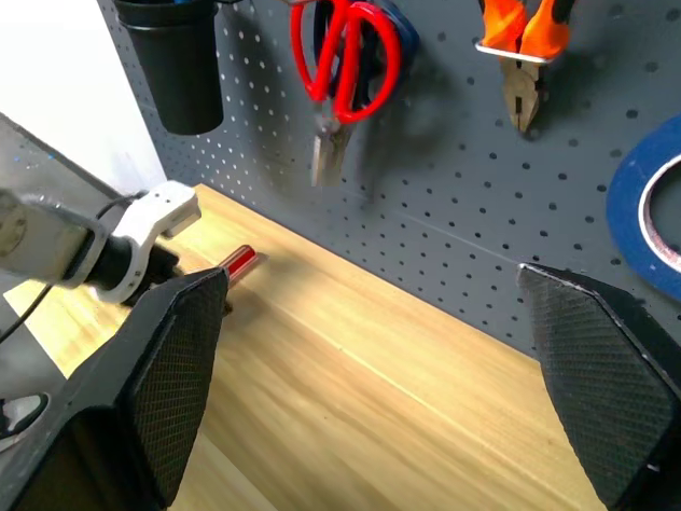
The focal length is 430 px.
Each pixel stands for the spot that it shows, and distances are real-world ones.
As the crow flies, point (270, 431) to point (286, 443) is 18 millimetres.
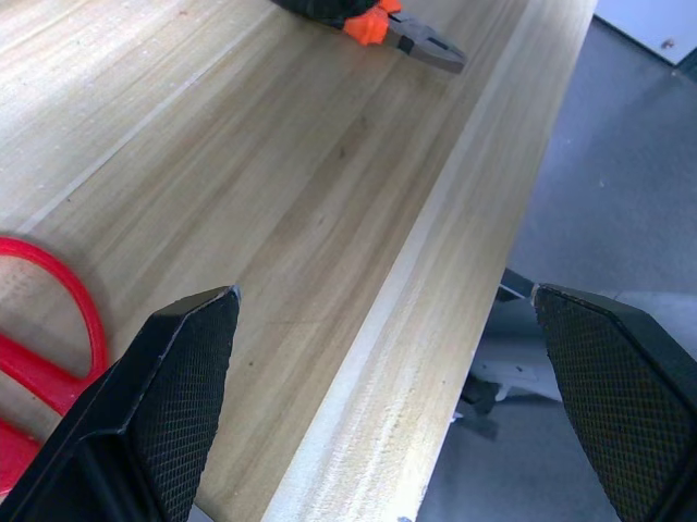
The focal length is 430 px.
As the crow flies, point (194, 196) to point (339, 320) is 90 millimetres.
